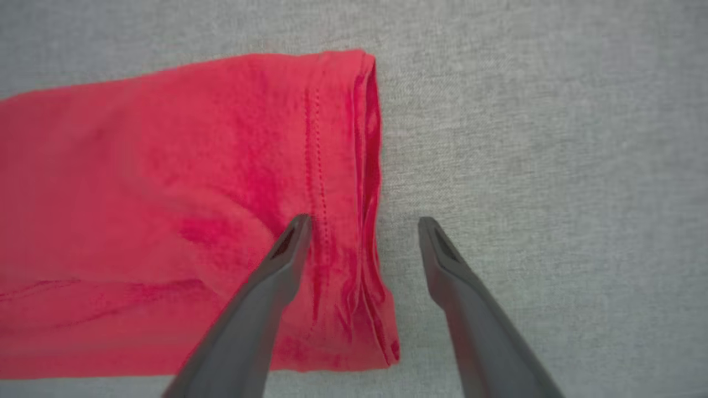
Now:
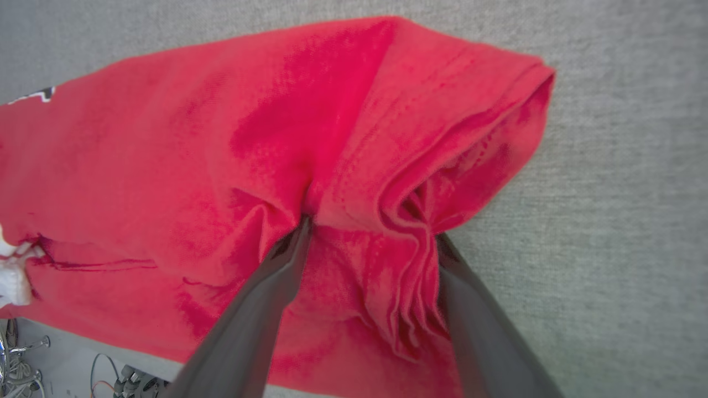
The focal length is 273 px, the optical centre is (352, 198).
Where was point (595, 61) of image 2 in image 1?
[402, 93]
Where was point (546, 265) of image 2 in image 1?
[395, 238]
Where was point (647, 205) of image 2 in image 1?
[449, 185]
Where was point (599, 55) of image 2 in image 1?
[404, 89]
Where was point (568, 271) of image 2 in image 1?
[410, 240]
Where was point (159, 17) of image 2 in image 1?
[57, 54]
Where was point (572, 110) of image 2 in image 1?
[393, 126]
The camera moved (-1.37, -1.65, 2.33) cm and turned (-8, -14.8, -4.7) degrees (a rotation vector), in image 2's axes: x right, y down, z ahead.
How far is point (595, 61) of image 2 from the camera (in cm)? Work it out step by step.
In image 1: (402, 93)
Lens distortion: too large to triangulate
Depth by eye ≈ 6.7 cm
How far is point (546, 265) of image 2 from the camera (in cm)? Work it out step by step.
In image 1: (395, 238)
Lens distortion: small
Without the rotation = (395, 238) rotated by (8, 14.8, 4.7) degrees = (469, 208)
Shift in x = 469 − 546 = -77 px
Pixels from centre = 469 − 352 = 117 px
Depth = (focal length × move right − pixels from centre × move ahead) / shift = (273 × (-1.37) − 117 × 2.33) / (-77) = (-374.01 − 272.61) / (-77) = -646.62 / (-77) = 8.4 cm
